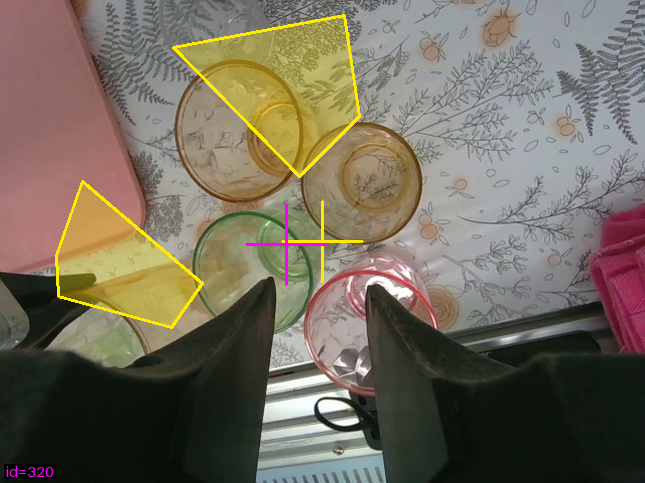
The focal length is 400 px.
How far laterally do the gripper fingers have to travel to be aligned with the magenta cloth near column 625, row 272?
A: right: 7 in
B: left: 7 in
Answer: A
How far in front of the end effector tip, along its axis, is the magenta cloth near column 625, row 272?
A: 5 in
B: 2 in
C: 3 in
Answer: B
